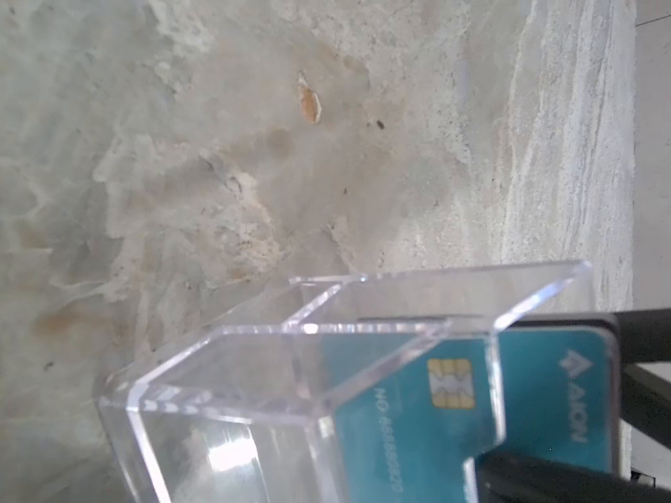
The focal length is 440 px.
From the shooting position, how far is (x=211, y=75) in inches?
3.90

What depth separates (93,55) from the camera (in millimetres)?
80

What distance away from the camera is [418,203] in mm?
164

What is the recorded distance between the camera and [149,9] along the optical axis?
8.8 cm

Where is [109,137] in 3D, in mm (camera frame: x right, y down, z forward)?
(-44, -21, 82)

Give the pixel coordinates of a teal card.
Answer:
[403,452]

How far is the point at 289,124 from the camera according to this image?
117 millimetres

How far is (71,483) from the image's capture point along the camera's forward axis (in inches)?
2.94

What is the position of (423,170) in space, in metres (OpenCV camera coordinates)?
(0.029, -0.026, 0.165)

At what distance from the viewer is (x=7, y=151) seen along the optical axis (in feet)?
0.225

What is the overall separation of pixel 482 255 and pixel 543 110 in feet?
0.291

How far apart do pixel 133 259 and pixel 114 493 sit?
1.76 inches

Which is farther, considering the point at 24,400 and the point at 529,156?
the point at 529,156

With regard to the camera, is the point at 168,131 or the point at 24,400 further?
the point at 168,131

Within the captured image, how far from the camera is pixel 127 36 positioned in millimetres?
85

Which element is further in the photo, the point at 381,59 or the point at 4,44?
the point at 381,59

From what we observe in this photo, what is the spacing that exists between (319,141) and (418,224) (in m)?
0.055
